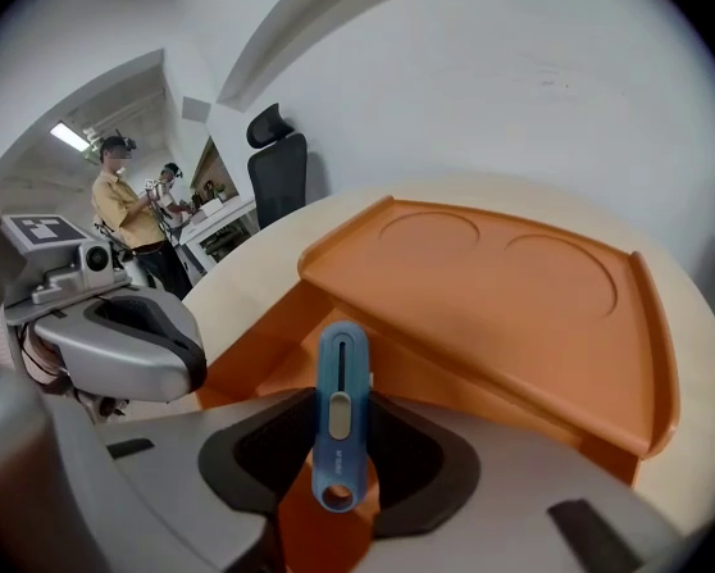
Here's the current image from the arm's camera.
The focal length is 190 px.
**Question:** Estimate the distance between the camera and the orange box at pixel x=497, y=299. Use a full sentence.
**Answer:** The range from the camera to the orange box at pixel x=497, y=299 is 9.8 cm.

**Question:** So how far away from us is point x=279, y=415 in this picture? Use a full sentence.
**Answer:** The camera sees point x=279, y=415 at a depth of 6.8 cm.

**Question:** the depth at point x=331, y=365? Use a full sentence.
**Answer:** Along the camera's viewing axis, point x=331, y=365 is 10.3 cm out.

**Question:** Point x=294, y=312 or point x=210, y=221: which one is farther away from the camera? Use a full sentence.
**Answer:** Of point x=294, y=312 and point x=210, y=221, the one farther from the camera is point x=210, y=221.

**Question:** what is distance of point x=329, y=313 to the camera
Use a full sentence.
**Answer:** The image puts point x=329, y=313 at a depth of 20.2 cm.

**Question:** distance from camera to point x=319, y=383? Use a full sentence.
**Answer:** From where the picture was taken, point x=319, y=383 is about 9.9 cm away.

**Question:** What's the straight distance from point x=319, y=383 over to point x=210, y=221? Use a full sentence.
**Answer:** From point x=319, y=383 to point x=210, y=221 it is 131.3 cm.

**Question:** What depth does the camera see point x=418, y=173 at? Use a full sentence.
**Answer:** From where the picture was taken, point x=418, y=173 is about 60.6 cm away.

